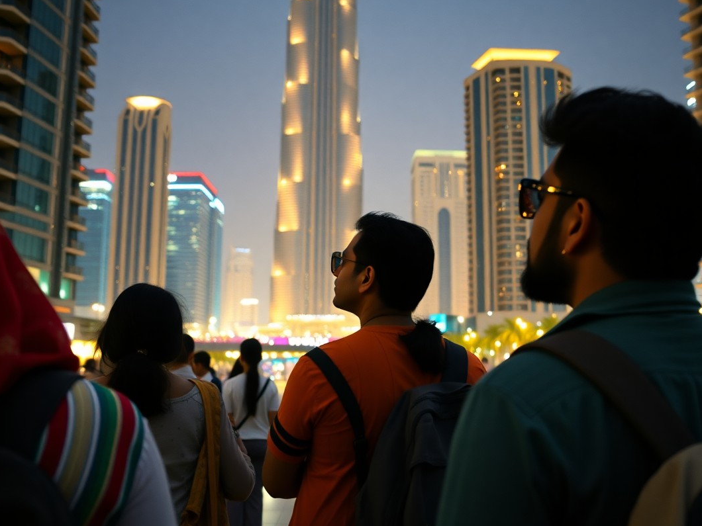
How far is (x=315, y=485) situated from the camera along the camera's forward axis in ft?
6.83

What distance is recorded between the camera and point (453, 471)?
3.26 feet

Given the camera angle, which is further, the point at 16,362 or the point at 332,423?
the point at 332,423

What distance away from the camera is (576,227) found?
3.95 ft

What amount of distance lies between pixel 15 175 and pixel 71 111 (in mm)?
7144

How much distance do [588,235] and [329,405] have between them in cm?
115

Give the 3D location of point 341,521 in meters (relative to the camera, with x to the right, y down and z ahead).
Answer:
(-0.03, 0.82, 2.04)

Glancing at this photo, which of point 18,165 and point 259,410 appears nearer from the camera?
point 259,410

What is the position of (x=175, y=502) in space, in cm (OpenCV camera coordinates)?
(-68, 92, 247)

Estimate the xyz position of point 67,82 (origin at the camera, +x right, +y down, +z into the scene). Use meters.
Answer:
(-17.12, -10.91, 38.45)

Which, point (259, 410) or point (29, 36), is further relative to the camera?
point (29, 36)

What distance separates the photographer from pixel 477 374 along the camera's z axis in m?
2.40

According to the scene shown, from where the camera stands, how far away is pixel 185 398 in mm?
2492

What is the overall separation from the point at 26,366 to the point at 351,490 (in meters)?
1.38

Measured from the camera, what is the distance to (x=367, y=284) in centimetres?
250

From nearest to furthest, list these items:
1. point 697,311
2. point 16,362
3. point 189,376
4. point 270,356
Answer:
1. point 16,362
2. point 697,311
3. point 189,376
4. point 270,356

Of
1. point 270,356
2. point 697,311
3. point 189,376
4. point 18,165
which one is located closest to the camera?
point 697,311

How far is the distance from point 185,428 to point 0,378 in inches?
65.9

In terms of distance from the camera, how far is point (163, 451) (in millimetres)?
2417

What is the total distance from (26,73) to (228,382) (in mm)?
35320

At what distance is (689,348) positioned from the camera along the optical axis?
1.10 metres

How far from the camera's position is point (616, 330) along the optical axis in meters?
1.09

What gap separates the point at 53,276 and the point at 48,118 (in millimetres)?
9030
